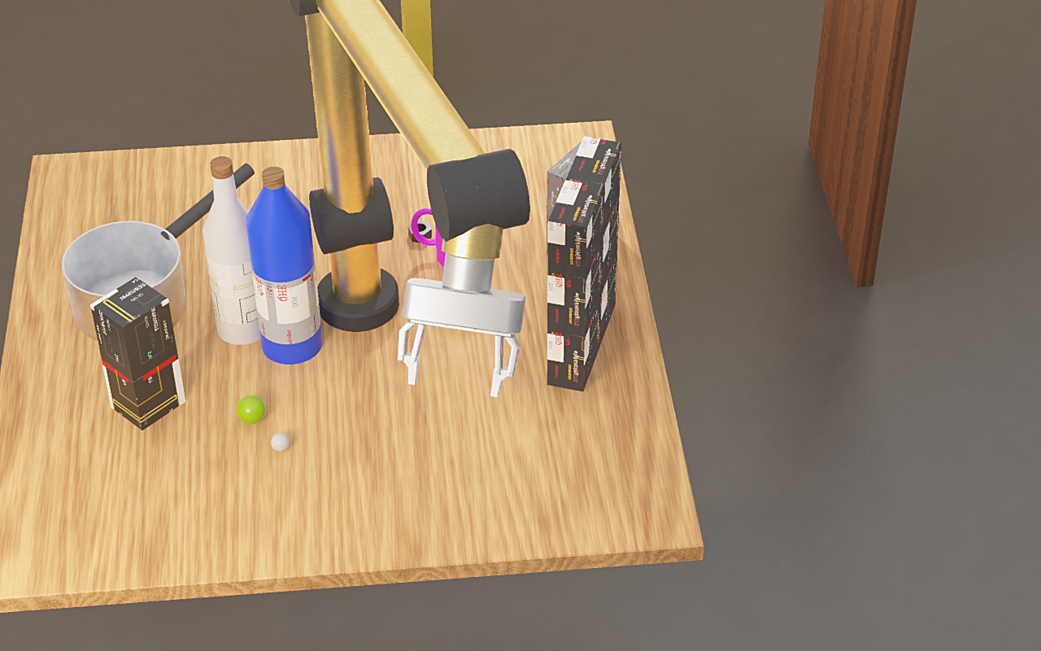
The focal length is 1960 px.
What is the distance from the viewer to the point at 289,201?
2.646 m

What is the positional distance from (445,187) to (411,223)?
68.7cm

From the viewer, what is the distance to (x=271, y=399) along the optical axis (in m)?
2.751

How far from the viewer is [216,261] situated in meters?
2.736

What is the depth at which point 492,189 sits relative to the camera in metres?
2.268

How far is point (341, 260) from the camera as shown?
9.175 feet

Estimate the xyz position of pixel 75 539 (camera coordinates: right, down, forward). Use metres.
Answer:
(-0.582, 0.279, 2.559)

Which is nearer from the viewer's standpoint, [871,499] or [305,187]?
[305,187]

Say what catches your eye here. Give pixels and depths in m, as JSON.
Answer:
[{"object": "ball", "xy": [280, 442], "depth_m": 2.658}, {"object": "bottle", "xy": [284, 273], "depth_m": 2.689}]

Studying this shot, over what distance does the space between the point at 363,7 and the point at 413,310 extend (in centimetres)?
40.8

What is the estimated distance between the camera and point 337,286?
284.1cm

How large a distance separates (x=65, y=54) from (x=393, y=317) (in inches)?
82.81

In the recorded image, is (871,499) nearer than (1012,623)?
No

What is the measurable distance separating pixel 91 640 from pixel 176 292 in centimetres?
81.6

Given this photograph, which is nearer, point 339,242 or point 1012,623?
point 339,242

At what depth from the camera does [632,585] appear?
3442 mm

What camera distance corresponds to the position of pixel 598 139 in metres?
2.700

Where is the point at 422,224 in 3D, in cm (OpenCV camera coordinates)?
(-15.1, -15.6, 301.3)
